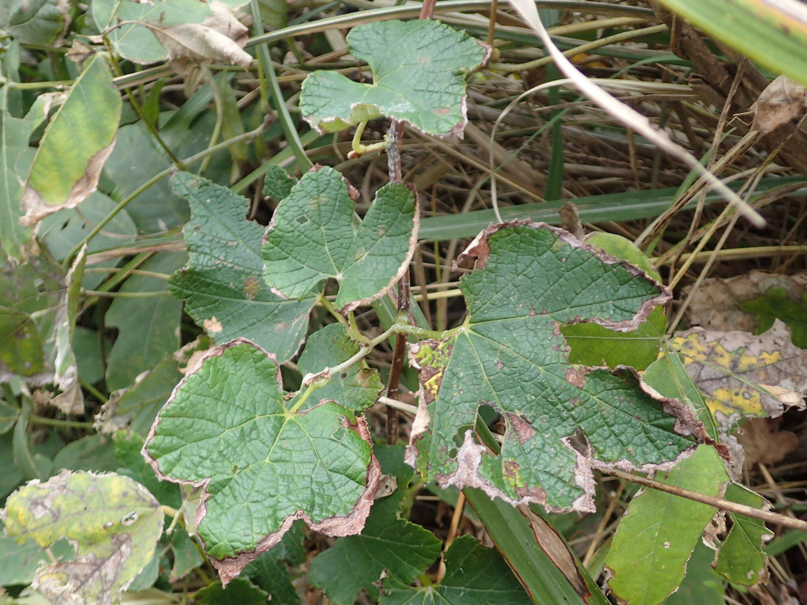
Question: Give me the range from the camera to the green stem at pixel (151, 183). Report lengths in cm.
Answer: Depth: 30.8cm.

Question: In terms of depth, which comes first from the camera: the dead leaf at pixel (765, 441) or the point at (491, 345)?
Answer: The point at (491, 345).

Question: Roughly how much farther back than the point at (431, 364) is the point at (244, 242)? Report lengths in cm.
Answer: About 4.1cm.

Question: what is distance of the point at (127, 177) to the camera
Report lengths in cm.
Answer: The depth is 32.6cm.

Question: What is the distance between the dead leaf at pixel (765, 441) and the point at (431, 364), measured point to point? Report lengths in cm.
Answer: Estimated: 17.9cm.

